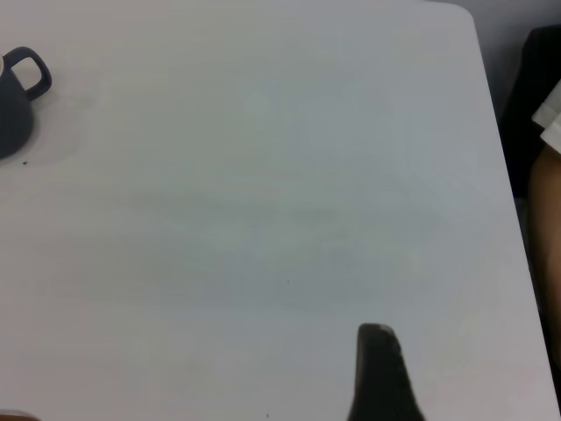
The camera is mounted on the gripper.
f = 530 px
Query: Who's farther from the camera here, the grey cup located at (13, 105) or point (133, 381)?
Result: grey cup located at (13, 105)
Query: Find the distance between point (408, 326) and the camera. In centimetres, please. Digits only.
Result: 48.5
Query: Given 18 centimetres, is point (213, 369) nearer the camera than that? Yes or no?
Result: No
Query: Give the depth of point (117, 96) relative to the camera. In centimetres, please. Digits only.
Result: 60.2
Query: Need the farther of point (186, 334) and point (424, 117) from the camera.
Result: point (424, 117)
Query: Say the depth of point (365, 146). In centimetres, please. Digits only.
Result: 58.9
Query: how far apart point (424, 117) and the grey cup located at (13, 105)
In centimetres, please. Digits only.
Result: 43.5
Query: Taking depth into account, what's the distance between point (186, 334) and point (213, 369), in centimetres? Digits only.
Result: 3.9
